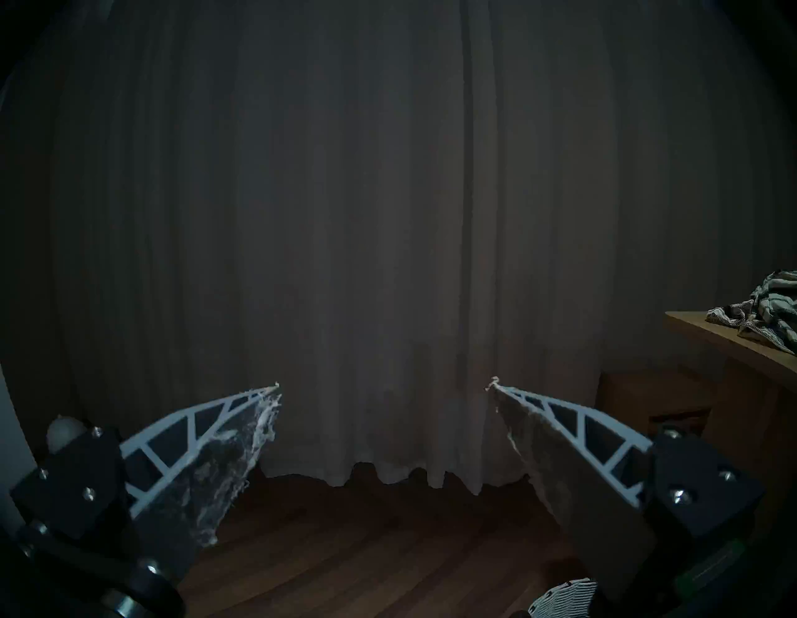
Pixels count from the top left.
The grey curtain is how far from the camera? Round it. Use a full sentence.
The distance between the camera and the grey curtain comes out to 87 cm.
